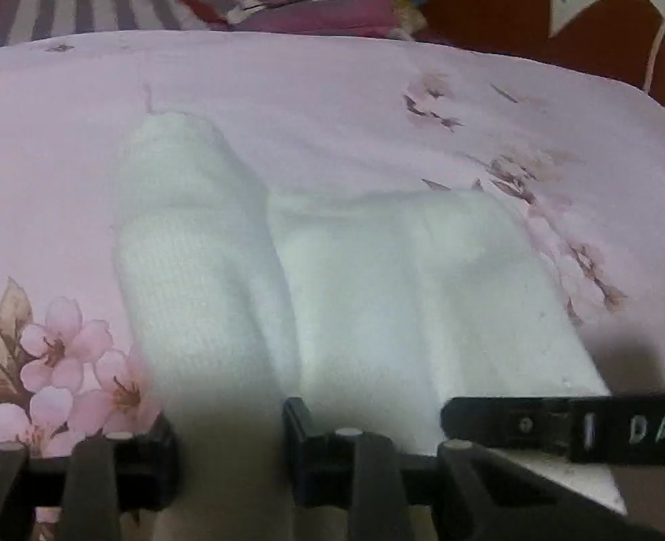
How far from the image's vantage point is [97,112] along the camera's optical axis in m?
0.271

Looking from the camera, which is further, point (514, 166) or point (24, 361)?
point (514, 166)

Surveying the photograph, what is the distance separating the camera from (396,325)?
0.190m

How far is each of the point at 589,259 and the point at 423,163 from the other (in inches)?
5.43

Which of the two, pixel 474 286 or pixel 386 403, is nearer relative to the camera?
pixel 386 403

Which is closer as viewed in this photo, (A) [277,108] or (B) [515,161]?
(A) [277,108]

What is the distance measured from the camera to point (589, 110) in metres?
0.553

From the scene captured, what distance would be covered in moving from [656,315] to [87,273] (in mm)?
364

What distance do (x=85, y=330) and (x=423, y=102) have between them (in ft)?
1.085

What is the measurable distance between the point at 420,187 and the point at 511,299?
0.400ft

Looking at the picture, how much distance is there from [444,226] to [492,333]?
58 mm

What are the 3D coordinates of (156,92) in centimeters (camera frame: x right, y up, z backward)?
(-11.2, 12.0, -30.2)

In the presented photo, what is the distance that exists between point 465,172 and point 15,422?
12.29 inches

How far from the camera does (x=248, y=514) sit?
0.118m

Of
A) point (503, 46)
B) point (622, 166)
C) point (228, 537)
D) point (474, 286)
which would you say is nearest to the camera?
point (228, 537)

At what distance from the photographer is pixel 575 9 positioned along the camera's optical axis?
3.041 ft

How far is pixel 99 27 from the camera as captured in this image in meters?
0.968

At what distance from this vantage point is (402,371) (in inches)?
7.01

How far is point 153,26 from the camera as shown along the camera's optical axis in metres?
1.014

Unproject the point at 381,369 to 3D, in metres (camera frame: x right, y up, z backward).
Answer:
(0.018, -0.035, -0.176)

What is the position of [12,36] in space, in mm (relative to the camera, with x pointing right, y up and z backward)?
(-695, 550, -870)

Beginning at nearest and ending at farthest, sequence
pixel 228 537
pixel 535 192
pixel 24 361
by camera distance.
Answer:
pixel 228 537
pixel 24 361
pixel 535 192

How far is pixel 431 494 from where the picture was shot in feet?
0.305
